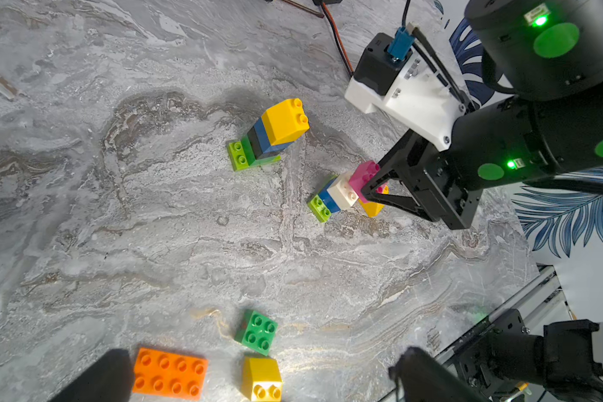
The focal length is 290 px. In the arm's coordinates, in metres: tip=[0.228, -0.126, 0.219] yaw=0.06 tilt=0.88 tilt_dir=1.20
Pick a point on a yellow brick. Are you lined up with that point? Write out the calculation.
Yellow brick: pixel (283, 117)
Spot straight below the gripper: (170, 322)
Offset right in the picture ≈ 0.076 m
Offset up in the picture ≈ 0.177 m
Picture right, in the arm's axes = (cos(yaw), sin(yaw)) = (cos(0.06), sin(0.06)) = (0.998, 0.060)
Picture up, in the arm's axes = (-sin(yaw), cos(yaw)) = (-0.060, 0.998)
Move = offset right × picture right + offset up × picture up = 0.076 × (0.998, 0.060) + 0.177 × (-0.060, 0.998) = (0.065, 0.181) m
Target = tip + move = (0.228, -0.126) + (0.065, 0.181) = (0.293, 0.055) m
Distance to move = √(0.065² + 0.181²) = 0.192 m
Lined up (within 0.02 m)? 0.192 ≥ 0.02, so no
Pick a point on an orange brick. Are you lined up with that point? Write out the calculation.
Orange brick: pixel (168, 373)
Spot straight below the gripper: (170, 322)
Offset right in the picture ≈ 0.001 m
Offset up in the picture ≈ -0.039 m
Picture right, in the arm's axes = (cos(yaw), sin(yaw)) = (cos(0.06), sin(0.06)) = (0.998, 0.060)
Picture up, in the arm's axes = (-sin(yaw), cos(yaw)) = (-0.060, 0.998)
Move = offset right × picture right + offset up × picture up = 0.001 × (0.998, 0.060) + (-0.039) × (-0.060, 0.998) = (0.003, -0.039) m
Target = tip + move = (0.228, -0.126) + (0.003, -0.039) = (0.231, -0.165) m
Distance to move = √(0.003² + (-0.039)²) = 0.039 m
Lined up (within 0.02 m)? 0.039 ≥ 0.02, so no
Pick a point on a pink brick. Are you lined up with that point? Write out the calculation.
Pink brick: pixel (366, 169)
Spot straight below the gripper: (170, 322)
Offset right in the picture ≈ 0.191 m
Offset up in the picture ≈ 0.152 m
Picture right, in the arm's axes = (cos(yaw), sin(yaw)) = (cos(0.06), sin(0.06)) = (0.998, 0.060)
Picture up, in the arm's axes = (-sin(yaw), cos(yaw)) = (-0.060, 0.998)
Move = offset right × picture right + offset up × picture up = 0.191 × (0.998, 0.060) + 0.152 × (-0.060, 0.998) = (0.181, 0.163) m
Target = tip + move = (0.228, -0.126) + (0.181, 0.163) = (0.409, 0.037) m
Distance to move = √(0.181² + 0.163²) = 0.244 m
Lined up (within 0.02 m)? 0.244 ≥ 0.02, so no
